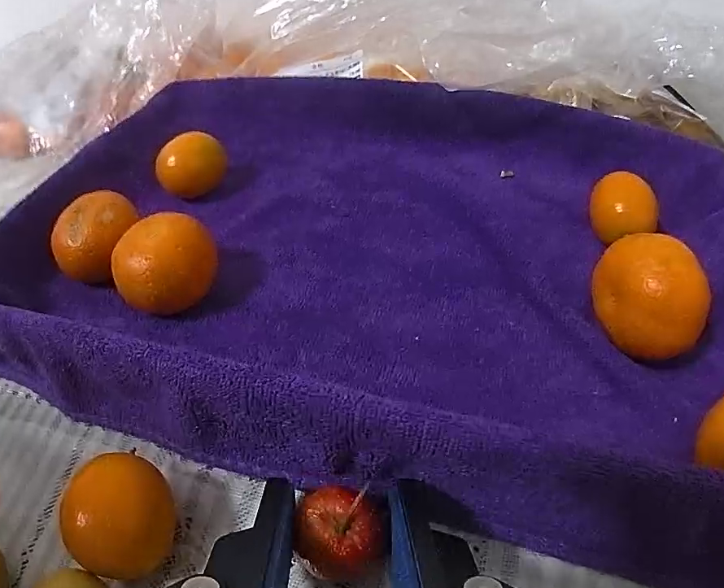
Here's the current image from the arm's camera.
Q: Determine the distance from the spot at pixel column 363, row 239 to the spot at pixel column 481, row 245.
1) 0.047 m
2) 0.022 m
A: 1
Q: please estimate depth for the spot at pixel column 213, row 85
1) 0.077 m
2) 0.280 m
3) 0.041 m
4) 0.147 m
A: 2
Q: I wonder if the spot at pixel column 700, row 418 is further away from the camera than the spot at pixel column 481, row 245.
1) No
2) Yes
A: 1
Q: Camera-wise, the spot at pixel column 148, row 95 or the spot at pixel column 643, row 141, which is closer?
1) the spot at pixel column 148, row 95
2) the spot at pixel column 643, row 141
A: 2
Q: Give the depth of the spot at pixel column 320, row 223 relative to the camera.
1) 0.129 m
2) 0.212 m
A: 2
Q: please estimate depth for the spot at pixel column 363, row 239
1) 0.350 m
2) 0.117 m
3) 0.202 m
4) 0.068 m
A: 3
